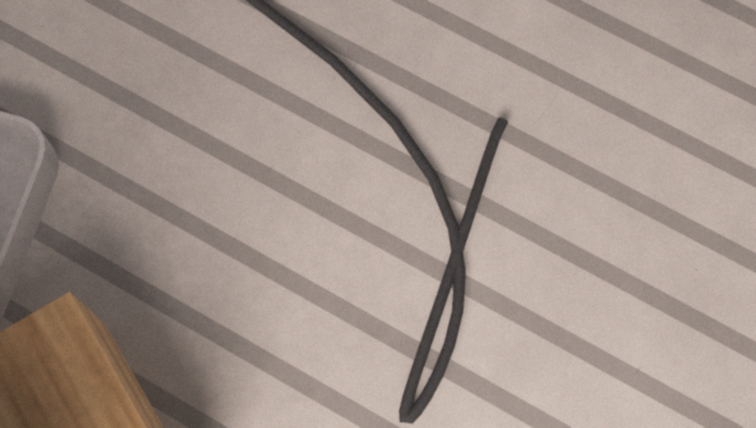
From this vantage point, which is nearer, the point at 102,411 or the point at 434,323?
the point at 102,411

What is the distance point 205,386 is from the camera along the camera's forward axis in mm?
509

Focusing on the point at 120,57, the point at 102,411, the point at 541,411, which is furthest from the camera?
the point at 120,57

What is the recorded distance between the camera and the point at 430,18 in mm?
560

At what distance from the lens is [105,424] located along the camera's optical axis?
17.43 inches

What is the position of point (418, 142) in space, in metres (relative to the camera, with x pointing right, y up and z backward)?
(0.019, 0.033, -0.542)

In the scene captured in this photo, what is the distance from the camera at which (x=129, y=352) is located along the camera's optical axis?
513 mm

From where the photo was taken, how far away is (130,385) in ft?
1.554

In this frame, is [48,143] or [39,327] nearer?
[39,327]

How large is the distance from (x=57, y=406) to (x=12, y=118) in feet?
0.469

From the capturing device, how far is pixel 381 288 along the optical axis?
0.521 meters

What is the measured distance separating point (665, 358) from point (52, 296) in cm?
27.0

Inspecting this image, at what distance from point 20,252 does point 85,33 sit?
0.111m

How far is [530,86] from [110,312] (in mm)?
216

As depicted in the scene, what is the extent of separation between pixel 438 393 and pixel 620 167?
0.133 metres

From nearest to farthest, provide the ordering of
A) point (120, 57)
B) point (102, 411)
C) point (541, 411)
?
1. point (102, 411)
2. point (541, 411)
3. point (120, 57)

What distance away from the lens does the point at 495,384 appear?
509 mm

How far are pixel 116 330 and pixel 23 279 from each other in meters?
0.048

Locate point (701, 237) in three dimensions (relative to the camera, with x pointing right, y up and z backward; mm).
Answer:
(144, -11, -528)

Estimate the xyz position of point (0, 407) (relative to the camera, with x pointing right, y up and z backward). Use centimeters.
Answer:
(-14.2, -7.3, -44.5)

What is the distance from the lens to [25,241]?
52.0 centimetres

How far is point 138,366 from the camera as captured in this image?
20.13 inches

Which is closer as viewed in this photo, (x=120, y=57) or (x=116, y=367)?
(x=116, y=367)
